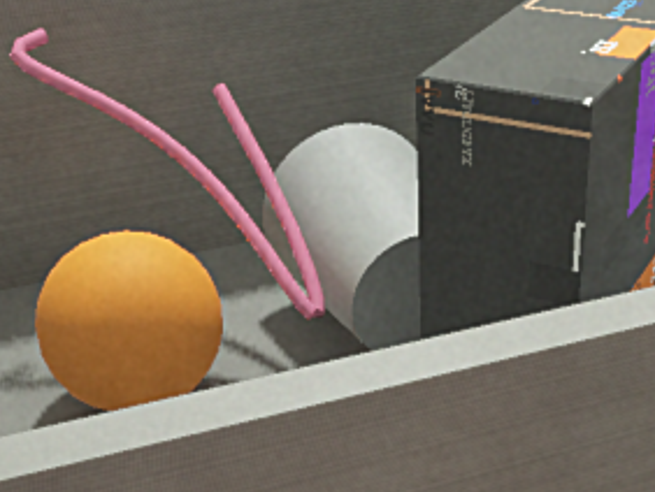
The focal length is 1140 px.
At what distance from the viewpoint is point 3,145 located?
574 mm

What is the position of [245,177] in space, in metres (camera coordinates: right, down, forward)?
(-0.044, -0.036, 0.621)

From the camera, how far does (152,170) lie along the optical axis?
60.3cm

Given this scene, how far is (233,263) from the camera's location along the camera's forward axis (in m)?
0.618

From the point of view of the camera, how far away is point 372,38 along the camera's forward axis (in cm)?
60.9

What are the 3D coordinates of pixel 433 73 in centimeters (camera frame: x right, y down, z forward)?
(3.4, -5.6, 37.3)

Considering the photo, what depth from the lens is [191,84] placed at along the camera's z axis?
59.0 cm

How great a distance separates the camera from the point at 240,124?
53.2 centimetres

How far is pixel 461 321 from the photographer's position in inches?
15.93

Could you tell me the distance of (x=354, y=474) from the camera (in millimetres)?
225
